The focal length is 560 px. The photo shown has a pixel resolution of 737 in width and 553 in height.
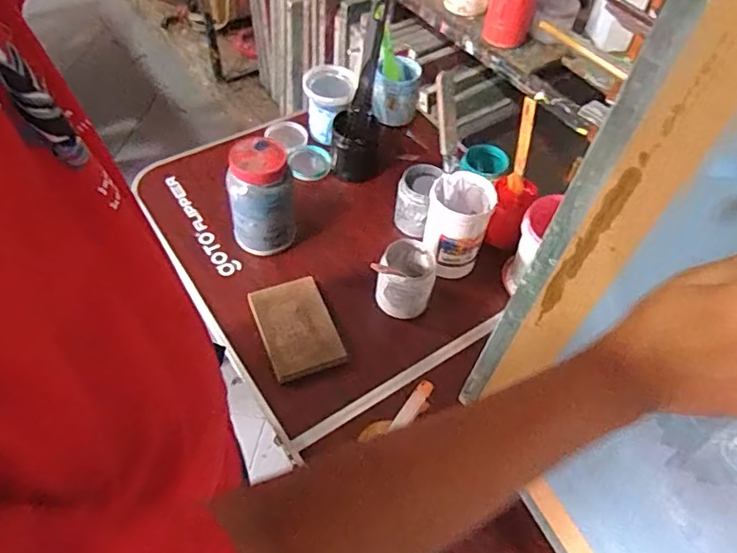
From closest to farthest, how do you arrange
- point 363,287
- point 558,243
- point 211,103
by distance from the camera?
point 558,243, point 363,287, point 211,103

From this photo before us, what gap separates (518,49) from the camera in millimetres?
1175

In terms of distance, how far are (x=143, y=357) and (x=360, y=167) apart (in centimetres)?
73.0

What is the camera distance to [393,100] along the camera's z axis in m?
1.09

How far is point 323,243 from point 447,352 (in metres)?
0.27

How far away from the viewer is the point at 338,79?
3.412 feet

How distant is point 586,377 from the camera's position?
33.2cm

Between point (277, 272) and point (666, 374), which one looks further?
point (277, 272)

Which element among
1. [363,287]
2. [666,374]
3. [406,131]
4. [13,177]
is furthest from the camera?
[406,131]

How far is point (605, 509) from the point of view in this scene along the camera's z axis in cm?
52.8

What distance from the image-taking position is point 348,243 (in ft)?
3.08

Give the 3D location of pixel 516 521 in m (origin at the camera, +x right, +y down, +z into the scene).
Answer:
(0.184, 0.304, 0.698)

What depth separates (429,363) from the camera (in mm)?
831

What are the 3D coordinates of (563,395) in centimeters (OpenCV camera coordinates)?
(11.5, 7.0, 33.2)

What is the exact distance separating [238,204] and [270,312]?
16.9cm

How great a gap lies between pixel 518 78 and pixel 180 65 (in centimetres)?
157.3

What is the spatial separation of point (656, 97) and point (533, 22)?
984 mm

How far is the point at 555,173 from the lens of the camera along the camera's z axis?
1.52m

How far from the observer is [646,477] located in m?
0.47

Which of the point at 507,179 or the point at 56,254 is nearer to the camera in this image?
the point at 56,254

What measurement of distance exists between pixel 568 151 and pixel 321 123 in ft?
2.45

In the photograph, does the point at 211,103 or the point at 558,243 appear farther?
the point at 211,103

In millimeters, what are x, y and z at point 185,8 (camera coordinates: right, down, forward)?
(-752, -1100, 2306)
